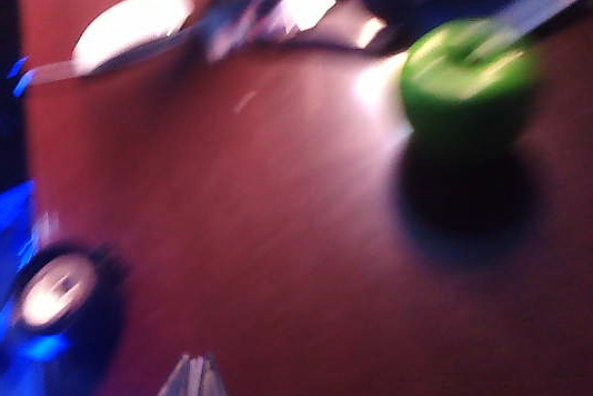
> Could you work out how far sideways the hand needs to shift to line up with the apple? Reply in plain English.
Just about 121mm to the right.
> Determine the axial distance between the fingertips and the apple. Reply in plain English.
About 186mm, forward only.
